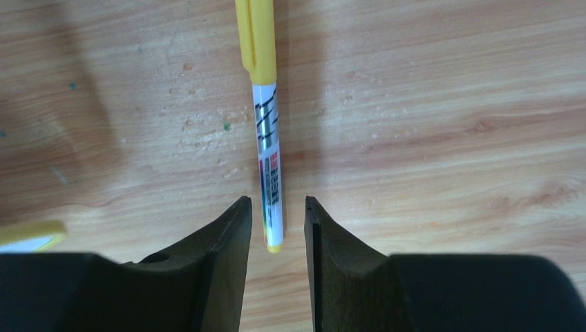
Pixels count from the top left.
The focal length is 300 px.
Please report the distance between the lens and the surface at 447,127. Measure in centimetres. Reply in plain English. The camera sees the surface at 447,127 at a depth of 14 centimetres.
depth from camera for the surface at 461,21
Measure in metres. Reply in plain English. Along the camera's viewing axis, the surface at 461,21 is 0.12 metres out.
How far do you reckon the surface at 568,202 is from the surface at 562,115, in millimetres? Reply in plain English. Measured point to point, the surface at 568,202 and the surface at 562,115 are 64 millimetres apart.
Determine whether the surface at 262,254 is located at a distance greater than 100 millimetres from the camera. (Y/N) Y
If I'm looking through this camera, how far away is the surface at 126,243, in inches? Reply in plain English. The surface at 126,243 appears at a camera distance of 7 inches.
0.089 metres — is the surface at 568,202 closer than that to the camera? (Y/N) N
